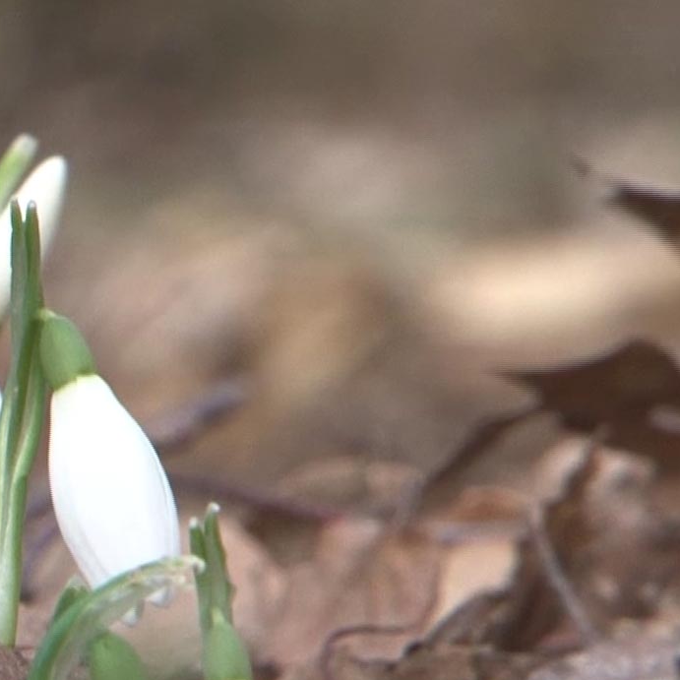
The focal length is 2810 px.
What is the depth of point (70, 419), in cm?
29.7
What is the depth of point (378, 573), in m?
0.476
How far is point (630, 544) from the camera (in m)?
0.485
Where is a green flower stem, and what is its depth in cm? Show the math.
Position in the image: (16, 439)
Opposite edges: (1, 640), (30, 144)
Apparent span = sqrt((30 - 1)**2 + (640 - 144)**2) = 497 px
Real span ~ 5.5 cm
Distance from the camera = focal length * real span / apparent span = 2810 * 5.5 / 497 = 31.1 cm
